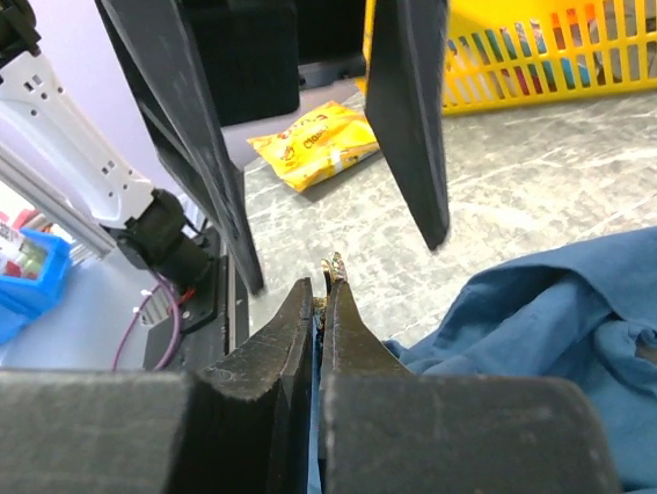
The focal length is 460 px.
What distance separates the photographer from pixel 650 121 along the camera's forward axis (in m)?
0.407

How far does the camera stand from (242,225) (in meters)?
0.134

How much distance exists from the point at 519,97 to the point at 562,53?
0.075 meters

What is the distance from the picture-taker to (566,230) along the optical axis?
380 millimetres

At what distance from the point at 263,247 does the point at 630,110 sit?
1.461 feet

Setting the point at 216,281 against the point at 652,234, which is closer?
the point at 652,234

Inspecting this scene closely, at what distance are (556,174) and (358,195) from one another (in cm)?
23.5

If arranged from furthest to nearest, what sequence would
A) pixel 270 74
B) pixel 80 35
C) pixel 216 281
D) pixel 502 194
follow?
pixel 80 35 > pixel 216 281 > pixel 502 194 > pixel 270 74

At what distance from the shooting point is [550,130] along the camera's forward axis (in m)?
0.467

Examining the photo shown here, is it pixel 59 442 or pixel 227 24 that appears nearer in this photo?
pixel 59 442

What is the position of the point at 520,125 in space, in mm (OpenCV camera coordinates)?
(215, -135, 498)

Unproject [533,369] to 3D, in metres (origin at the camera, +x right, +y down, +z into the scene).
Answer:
(0.124, 0.074, 0.273)

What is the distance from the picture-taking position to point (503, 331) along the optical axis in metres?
0.291

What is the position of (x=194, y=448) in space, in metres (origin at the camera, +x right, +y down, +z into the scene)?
(-0.010, 0.015, 0.035)

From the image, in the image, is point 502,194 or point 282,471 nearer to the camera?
point 282,471

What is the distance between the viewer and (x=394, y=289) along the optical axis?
442mm

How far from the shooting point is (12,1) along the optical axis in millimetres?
384

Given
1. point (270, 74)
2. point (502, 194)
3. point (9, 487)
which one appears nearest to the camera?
point (9, 487)

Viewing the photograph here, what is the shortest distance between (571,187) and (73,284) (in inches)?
33.86

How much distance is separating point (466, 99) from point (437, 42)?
44.0cm

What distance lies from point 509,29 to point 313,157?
0.945 ft

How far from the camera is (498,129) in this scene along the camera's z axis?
0.513 meters

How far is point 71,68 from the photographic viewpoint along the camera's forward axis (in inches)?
28.04
